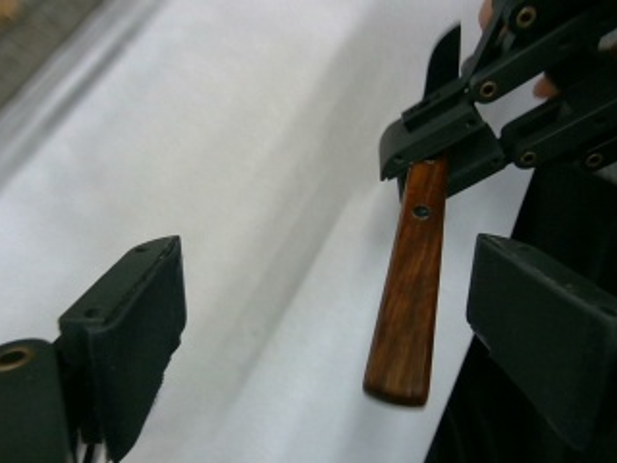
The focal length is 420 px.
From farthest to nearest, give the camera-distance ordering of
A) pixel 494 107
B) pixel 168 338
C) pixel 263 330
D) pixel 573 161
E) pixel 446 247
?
1. pixel 494 107
2. pixel 446 247
3. pixel 263 330
4. pixel 573 161
5. pixel 168 338

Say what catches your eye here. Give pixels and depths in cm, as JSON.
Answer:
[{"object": "brown wooden handle", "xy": [411, 290], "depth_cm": 10.9}]

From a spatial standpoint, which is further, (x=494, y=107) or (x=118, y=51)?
(x=494, y=107)

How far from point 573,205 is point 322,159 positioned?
0.520ft

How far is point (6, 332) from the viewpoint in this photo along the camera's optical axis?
0.545 feet

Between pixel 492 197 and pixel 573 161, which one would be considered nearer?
pixel 573 161

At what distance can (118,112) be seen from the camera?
20.3 centimetres

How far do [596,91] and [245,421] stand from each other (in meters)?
0.18

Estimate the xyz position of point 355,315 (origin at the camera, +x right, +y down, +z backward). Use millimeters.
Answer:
(21, 38, -191)

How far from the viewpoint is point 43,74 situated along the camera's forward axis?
20.2 cm

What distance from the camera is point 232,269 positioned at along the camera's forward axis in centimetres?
18.8

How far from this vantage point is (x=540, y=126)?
0.15 meters

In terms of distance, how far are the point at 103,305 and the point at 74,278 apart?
0.419 feet

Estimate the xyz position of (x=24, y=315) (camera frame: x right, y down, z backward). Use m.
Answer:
(-0.118, 0.035, -0.169)

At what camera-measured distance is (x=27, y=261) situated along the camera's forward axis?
17.6cm

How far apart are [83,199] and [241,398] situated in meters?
0.11

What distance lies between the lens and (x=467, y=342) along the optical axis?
0.643 feet

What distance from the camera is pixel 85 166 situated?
19.2cm
